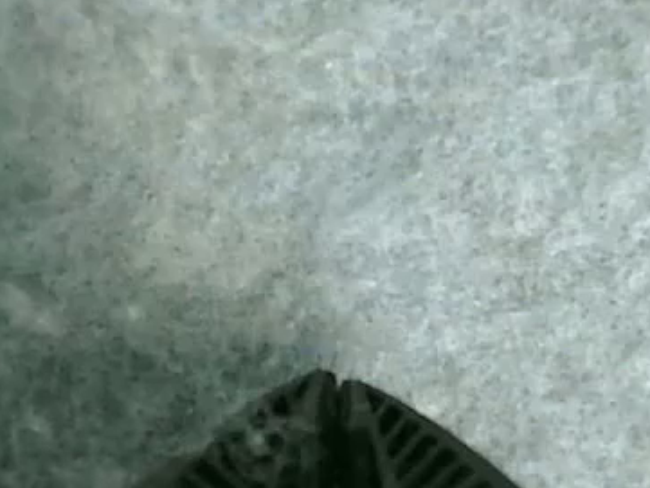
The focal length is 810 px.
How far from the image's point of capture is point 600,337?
133mm

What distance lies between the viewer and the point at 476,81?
0.461 ft

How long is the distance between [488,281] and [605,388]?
0.026 meters

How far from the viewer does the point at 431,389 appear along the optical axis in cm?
13.5

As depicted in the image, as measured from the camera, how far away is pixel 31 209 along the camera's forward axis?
145 mm

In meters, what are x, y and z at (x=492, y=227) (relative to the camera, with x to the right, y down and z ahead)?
(0.029, -0.003, 0.137)

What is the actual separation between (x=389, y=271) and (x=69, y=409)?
0.190 feet

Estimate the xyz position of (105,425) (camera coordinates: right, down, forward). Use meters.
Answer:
(-0.036, 0.030, 0.138)

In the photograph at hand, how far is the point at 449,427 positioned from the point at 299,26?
0.244 feet

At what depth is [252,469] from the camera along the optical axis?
0.342 feet

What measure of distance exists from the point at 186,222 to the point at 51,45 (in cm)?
4.1

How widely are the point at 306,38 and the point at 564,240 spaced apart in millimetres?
57

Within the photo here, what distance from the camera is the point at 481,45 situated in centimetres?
14.1

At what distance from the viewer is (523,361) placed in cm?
13.4

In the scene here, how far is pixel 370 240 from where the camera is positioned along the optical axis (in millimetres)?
139

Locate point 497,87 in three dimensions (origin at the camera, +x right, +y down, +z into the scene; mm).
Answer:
(30, -27, 140)

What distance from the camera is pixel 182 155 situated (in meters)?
0.144

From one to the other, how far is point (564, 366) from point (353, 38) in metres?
0.068
